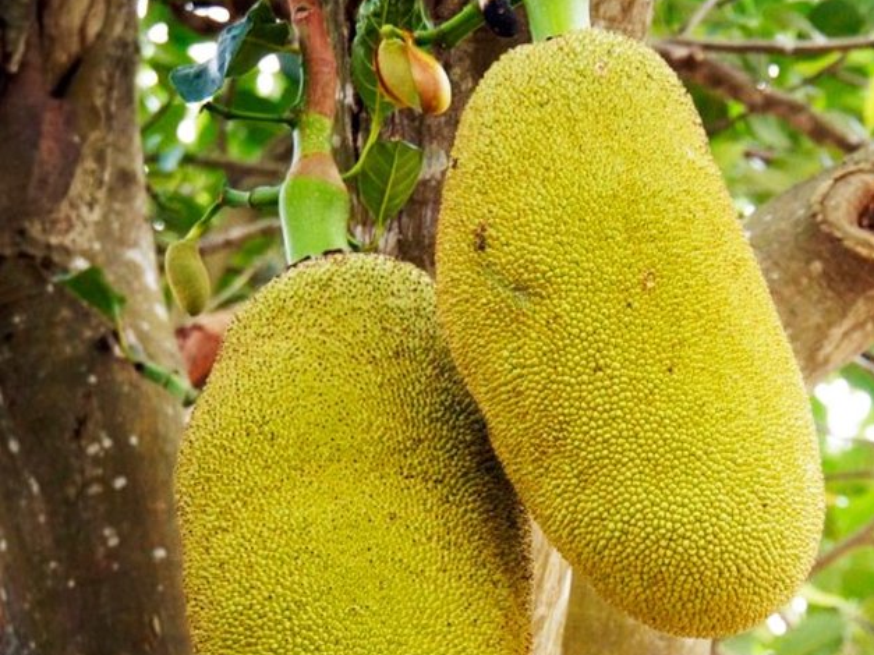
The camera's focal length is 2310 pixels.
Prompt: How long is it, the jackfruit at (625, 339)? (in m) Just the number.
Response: 0.39

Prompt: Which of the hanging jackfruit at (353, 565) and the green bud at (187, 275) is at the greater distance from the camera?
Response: green bud

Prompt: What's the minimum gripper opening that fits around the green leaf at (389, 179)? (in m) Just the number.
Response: 0.04

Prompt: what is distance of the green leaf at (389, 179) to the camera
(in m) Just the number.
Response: 1.64

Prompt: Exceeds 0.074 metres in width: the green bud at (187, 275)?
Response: No

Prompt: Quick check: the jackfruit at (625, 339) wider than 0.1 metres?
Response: Yes

